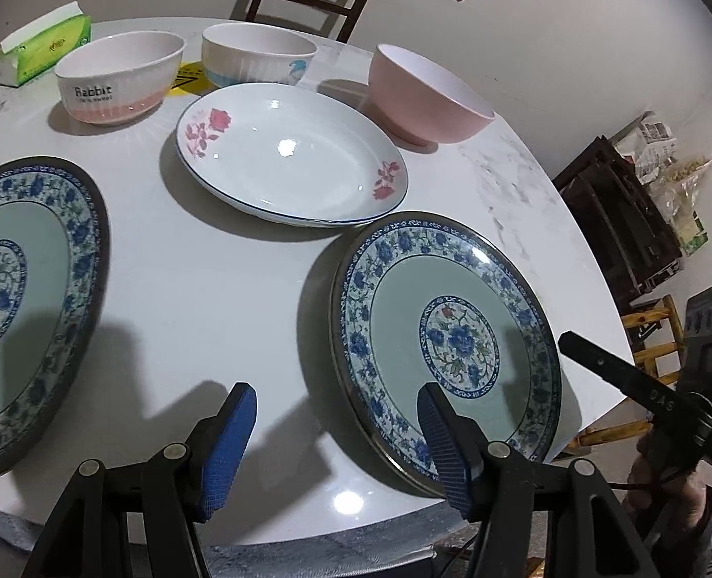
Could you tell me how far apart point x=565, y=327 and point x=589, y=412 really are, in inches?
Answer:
approx. 3.9 inches
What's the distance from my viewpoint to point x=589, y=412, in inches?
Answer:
approx. 9.9 inches
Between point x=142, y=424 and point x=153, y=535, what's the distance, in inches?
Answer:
approx. 3.5 inches
